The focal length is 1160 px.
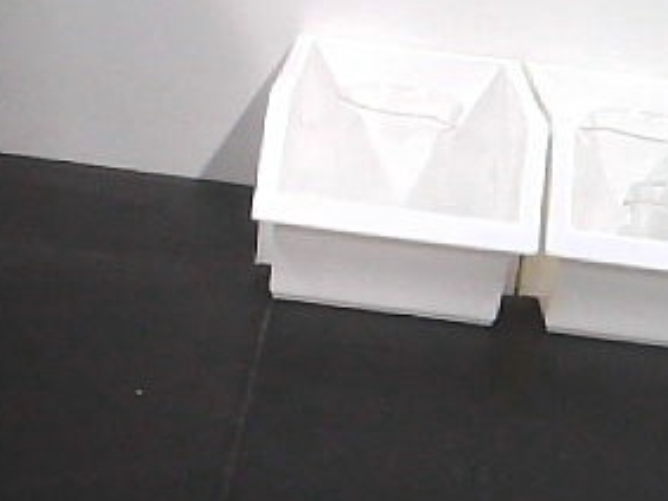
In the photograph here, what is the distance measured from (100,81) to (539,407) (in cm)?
41.6

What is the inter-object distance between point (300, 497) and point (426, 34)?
1.393 feet

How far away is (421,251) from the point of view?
0.626 metres

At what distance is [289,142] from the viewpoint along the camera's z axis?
0.629m

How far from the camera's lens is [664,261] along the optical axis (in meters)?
0.612

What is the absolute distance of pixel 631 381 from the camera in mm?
600

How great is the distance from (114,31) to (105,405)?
367 mm

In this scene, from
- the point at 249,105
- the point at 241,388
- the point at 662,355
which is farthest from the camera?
the point at 249,105

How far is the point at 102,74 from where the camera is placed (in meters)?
0.817

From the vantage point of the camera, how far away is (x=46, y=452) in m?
0.470

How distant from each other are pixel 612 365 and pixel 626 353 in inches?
0.80

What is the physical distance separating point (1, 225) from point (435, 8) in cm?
31.8

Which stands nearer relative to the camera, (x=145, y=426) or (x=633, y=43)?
(x=145, y=426)

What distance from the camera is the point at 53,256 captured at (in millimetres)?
667

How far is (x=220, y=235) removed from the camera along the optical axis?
0.735 metres

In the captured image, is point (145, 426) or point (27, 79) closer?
point (145, 426)

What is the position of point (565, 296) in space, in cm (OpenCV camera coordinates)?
(12.7, 2.5, 63.9)

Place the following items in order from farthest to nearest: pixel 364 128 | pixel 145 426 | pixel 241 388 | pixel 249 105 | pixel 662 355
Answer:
pixel 249 105, pixel 364 128, pixel 662 355, pixel 241 388, pixel 145 426

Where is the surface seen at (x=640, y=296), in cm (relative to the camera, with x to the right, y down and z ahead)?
(16.7, 2.5, 63.4)

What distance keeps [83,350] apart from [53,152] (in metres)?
0.313

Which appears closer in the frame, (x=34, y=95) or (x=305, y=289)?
(x=305, y=289)

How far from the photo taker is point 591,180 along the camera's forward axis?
634 mm

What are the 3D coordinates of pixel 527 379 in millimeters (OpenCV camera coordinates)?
(98, 65, 586)
